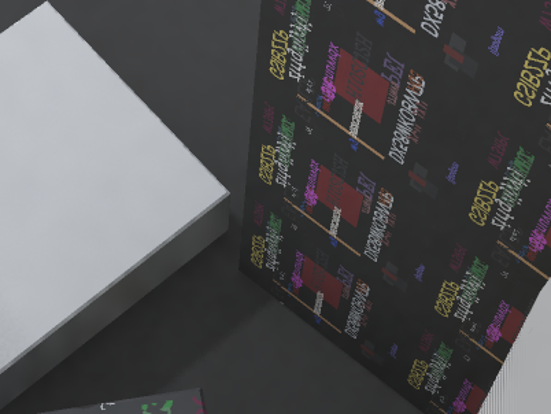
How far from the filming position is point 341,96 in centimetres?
36.4

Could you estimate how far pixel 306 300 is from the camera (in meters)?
0.471

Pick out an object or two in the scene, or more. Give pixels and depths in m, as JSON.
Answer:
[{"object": "box", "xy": [13, 209], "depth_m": 0.466}]

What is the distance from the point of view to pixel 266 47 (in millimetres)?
370

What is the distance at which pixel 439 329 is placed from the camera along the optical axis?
423mm

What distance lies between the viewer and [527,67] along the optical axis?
1.005 feet

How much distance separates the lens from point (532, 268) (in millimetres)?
364

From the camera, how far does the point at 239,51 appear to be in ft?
1.707
